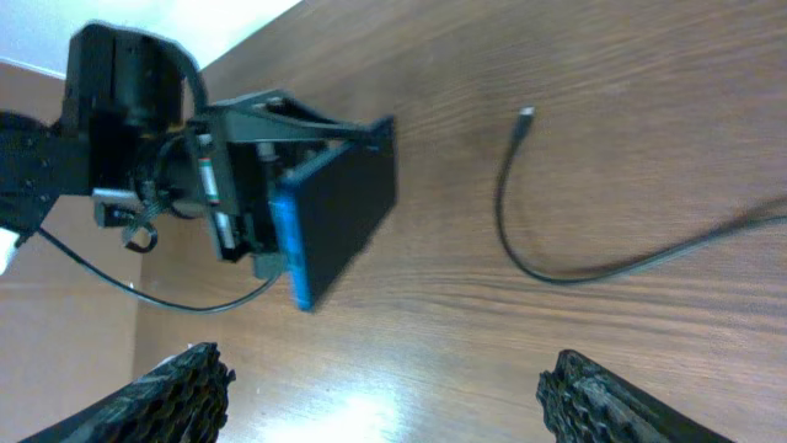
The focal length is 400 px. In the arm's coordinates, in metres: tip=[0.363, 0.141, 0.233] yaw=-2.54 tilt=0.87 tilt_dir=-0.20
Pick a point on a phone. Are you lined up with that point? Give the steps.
Phone: at (335, 198)
Spot straight below the gripper: (611, 311)
Error right in the picture: about -0.101 m
Error up in the picture: about 0.065 m
Picture right, in the arm's axes = (cos(yaw), sin(yaw)) = (cos(-2.54), sin(-2.54)) = (-0.824, -0.566)
Picture up, in the arm's axes = (-sin(yaw), cos(yaw)) = (0.566, -0.824)
Move = error right * picture right + error up * picture up = -0.101 * (-0.824, -0.566) + 0.065 * (0.566, -0.824) = (0.120, 0.004) m
Target = tip + move = (0.363, 0.141) + (0.120, 0.004) = (0.483, 0.145) m
Distance to move = sqrt(0.120^2 + 0.004^2) = 0.120 m
Lined up (within 0.02 m)? 0.120 >= 0.02, so no
